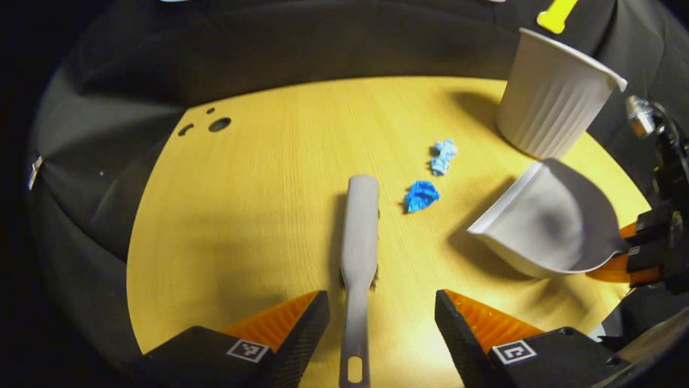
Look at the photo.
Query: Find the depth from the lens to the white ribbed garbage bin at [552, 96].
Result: 9.5 inches
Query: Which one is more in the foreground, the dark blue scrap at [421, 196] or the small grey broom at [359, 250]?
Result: the small grey broom
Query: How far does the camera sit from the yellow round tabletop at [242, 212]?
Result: 12.4 inches
